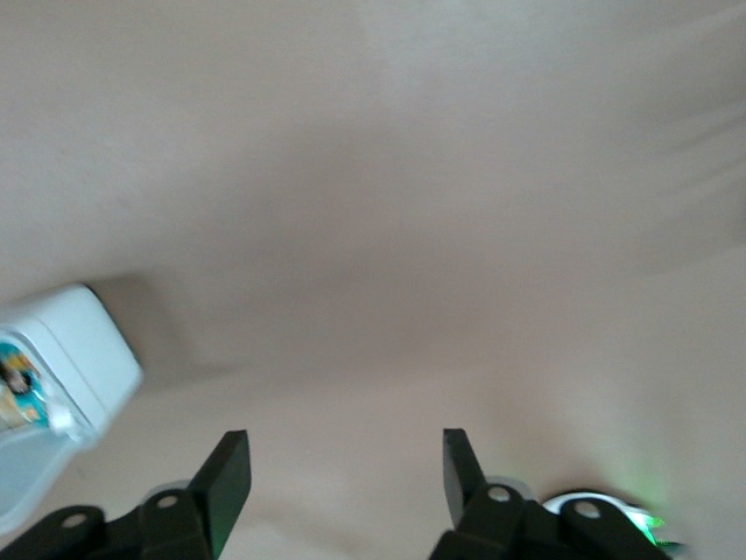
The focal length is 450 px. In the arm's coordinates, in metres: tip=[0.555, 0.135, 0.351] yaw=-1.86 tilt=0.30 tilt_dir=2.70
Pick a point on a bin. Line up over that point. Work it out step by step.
Bin: pixel (72, 348)
Spot straight below the gripper: (377, 207)
Gap right in the picture ≈ -0.322 m
Gap up in the picture ≈ -0.129 m
Picture right, in the arm's axes = (cos(yaw), sin(yaw)) = (cos(-1.86), sin(-1.86)) = (-0.285, -0.958)
Picture up, in the arm's axes = (-sin(yaw), cos(yaw)) = (0.958, -0.285)
Move = gap right × picture right + gap up × picture up = -0.322 × (-0.285, -0.958) + (-0.129) × (0.958, -0.285) = (-0.032, 0.345) m
Target = tip + move = (0.555, 0.135) + (-0.032, 0.345) = (0.523, 0.480) m
Length of the move = √((-0.032)² + 0.345²) = 0.346 m
Lined up before moving (within 0.02 m)? 0.346 ≥ 0.02, so no
